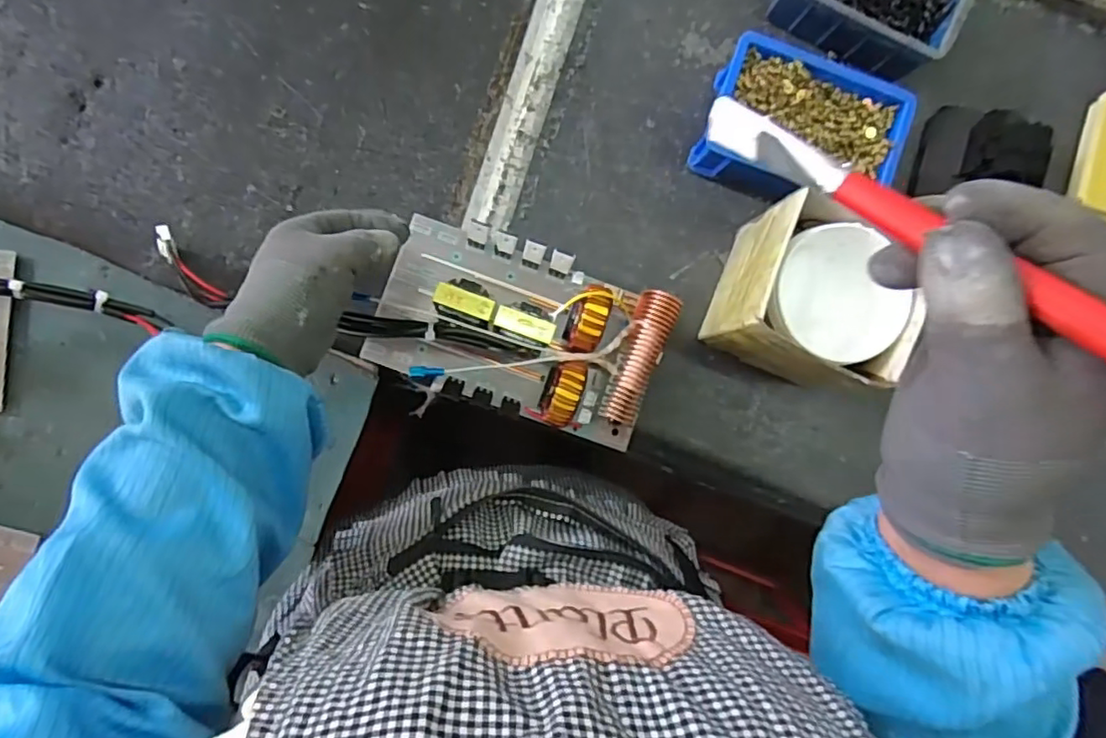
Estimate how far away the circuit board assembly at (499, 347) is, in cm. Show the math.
Opposite edges: (386, 281), (655, 371)
Actual size ≈ 21.7 cm
Apparent size = √((655 − 386)² + (371 − 281)²) = 284 px
Focal length ≈ 610 px
Distance = focal length × actual size / apparent size = 610 × 21.7 / 284 = 46.6 cm
